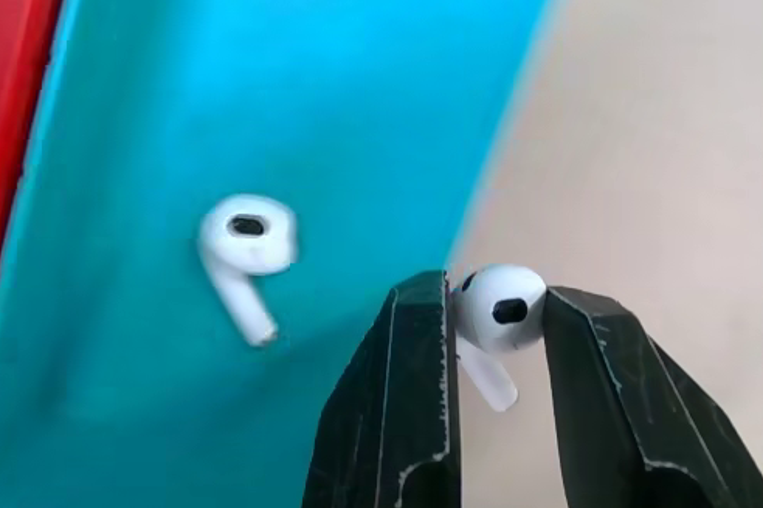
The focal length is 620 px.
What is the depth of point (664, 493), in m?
0.062
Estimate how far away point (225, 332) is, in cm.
12.4
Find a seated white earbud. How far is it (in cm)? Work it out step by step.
Location: (248, 233)
Endpoints: (229, 315), (260, 197)
Apparent size = sqrt((260 - 229)^2 + (315 - 197)^2) = 122 px
Actual size ≈ 2.4 cm
Depth = focal length * actual size / apparent size = 620 * 2.4 / 122 = 12.2 cm
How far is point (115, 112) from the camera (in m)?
0.105
